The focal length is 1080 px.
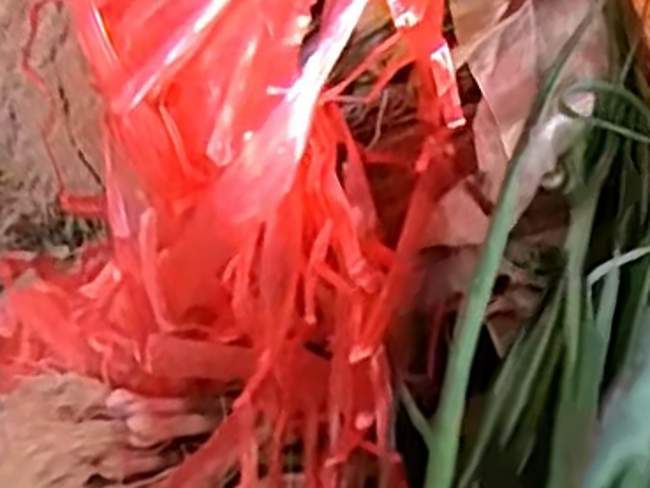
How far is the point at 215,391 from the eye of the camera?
480 mm

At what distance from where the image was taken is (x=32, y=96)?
584 millimetres

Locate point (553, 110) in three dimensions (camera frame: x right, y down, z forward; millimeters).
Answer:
(110, -64, 508)

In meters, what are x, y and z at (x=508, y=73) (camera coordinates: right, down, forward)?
(0.090, -0.084, 0.521)

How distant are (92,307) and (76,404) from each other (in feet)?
0.174

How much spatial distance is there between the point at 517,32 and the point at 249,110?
0.550ft

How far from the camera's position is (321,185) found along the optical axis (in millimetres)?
474

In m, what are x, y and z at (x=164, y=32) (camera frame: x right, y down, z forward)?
(-0.066, -0.087, 0.446)

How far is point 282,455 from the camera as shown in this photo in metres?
0.467

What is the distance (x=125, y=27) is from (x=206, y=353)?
14.4 cm

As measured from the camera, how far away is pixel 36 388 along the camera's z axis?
1.641 feet

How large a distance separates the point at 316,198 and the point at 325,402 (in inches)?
3.44

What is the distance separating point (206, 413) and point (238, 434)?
0.114 ft

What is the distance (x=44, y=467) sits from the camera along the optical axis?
462mm

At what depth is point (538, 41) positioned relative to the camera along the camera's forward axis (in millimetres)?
533

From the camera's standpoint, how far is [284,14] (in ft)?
1.459

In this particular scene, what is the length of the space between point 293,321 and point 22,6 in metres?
0.236

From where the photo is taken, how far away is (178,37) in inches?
17.58
